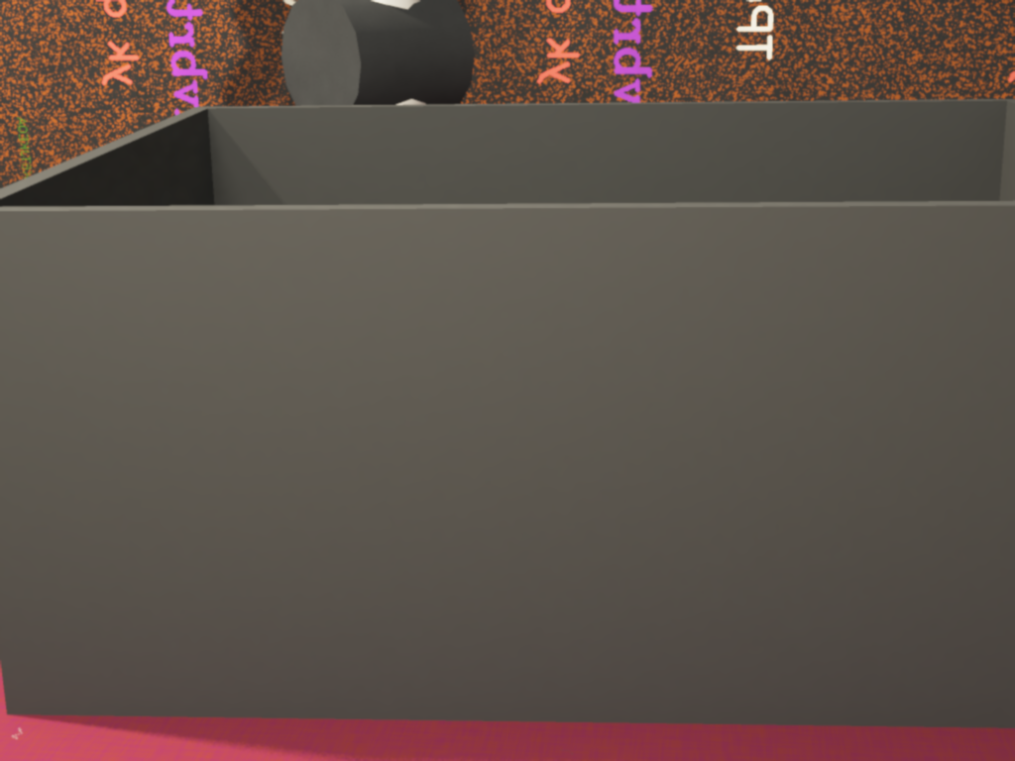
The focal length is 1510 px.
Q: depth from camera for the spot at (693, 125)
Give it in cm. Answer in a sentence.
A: The spot at (693, 125) sits 72.6cm from the camera.
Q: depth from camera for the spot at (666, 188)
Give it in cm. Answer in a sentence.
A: The spot at (666, 188) sits 73.5cm from the camera.
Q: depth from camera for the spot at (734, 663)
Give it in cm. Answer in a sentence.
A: The spot at (734, 663) sits 48.5cm from the camera.
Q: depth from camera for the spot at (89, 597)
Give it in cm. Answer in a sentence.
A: The spot at (89, 597) sits 49.0cm from the camera.
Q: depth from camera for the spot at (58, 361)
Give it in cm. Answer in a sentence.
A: The spot at (58, 361) sits 46.8cm from the camera.
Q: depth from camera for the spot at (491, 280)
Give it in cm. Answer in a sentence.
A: The spot at (491, 280) sits 45.4cm from the camera.
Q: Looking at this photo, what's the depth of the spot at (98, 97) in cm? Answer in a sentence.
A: From where the picture was taken, the spot at (98, 97) is about 120.3cm away.
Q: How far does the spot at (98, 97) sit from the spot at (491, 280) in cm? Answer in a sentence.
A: Going straight from the spot at (491, 280) to the spot at (98, 97) covers 83.8cm.
